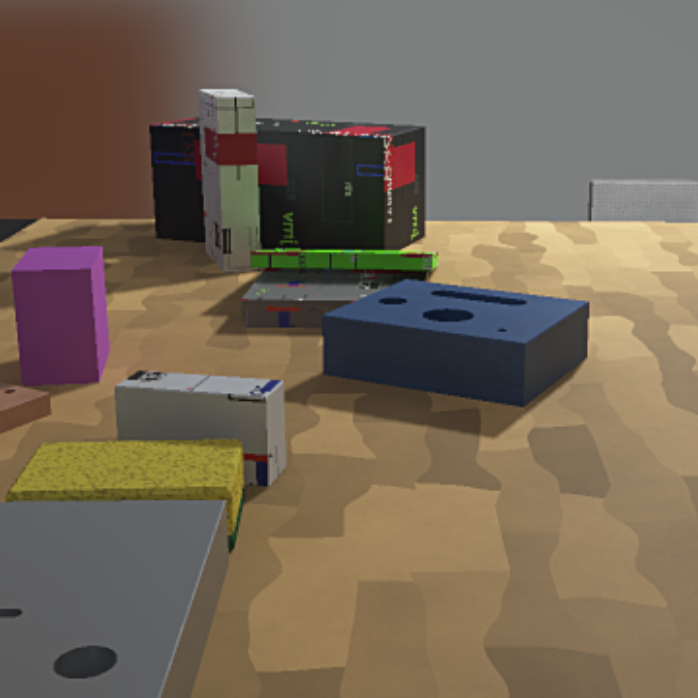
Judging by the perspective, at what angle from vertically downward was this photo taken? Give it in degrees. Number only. 74
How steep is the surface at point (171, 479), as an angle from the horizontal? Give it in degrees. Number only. 2
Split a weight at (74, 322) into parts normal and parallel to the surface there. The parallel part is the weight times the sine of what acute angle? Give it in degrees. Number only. 90
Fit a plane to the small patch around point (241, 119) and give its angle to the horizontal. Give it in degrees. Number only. 90
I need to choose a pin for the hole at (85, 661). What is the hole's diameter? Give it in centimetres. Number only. 2
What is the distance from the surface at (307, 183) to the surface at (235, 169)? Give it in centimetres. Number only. 10
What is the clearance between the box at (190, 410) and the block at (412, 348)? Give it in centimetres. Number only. 13
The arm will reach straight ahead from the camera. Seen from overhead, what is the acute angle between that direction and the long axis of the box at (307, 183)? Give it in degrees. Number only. 66
